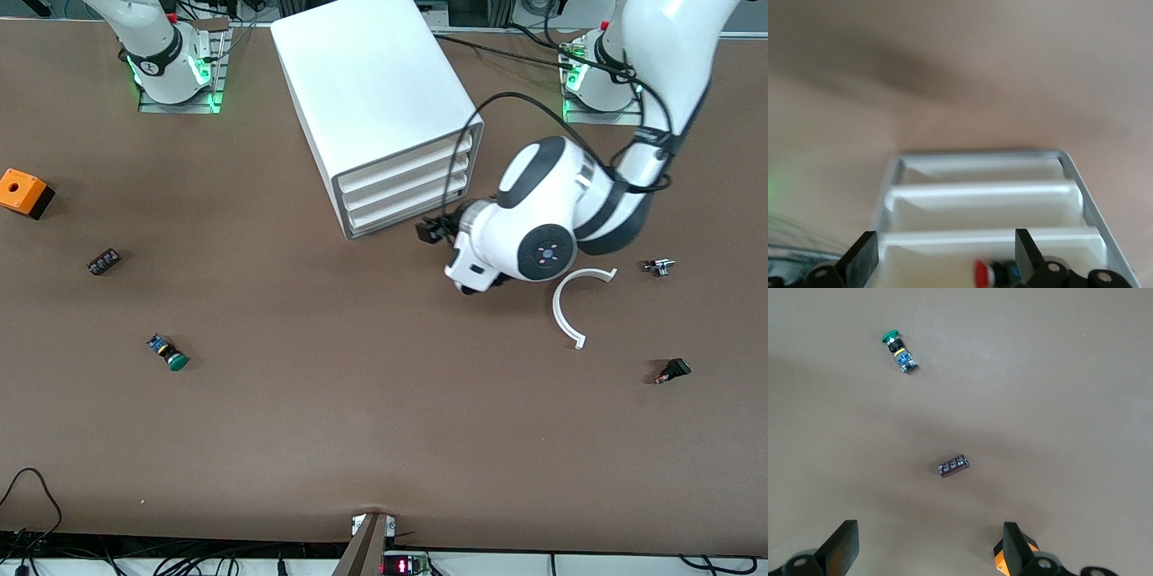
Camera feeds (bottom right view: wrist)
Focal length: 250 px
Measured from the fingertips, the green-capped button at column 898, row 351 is 0.39 m away.
